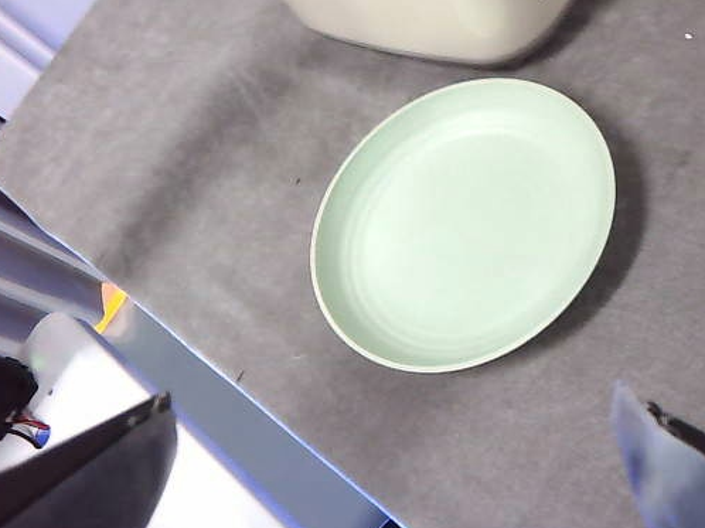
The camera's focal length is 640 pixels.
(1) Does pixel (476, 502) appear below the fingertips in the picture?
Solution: yes
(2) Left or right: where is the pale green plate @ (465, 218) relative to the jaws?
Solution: right
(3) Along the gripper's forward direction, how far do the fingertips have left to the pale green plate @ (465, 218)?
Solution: 27.2 cm
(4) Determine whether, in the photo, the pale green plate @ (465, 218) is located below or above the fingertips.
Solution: above
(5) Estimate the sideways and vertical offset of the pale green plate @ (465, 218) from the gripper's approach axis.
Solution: 4.0 cm right, 3.2 cm down
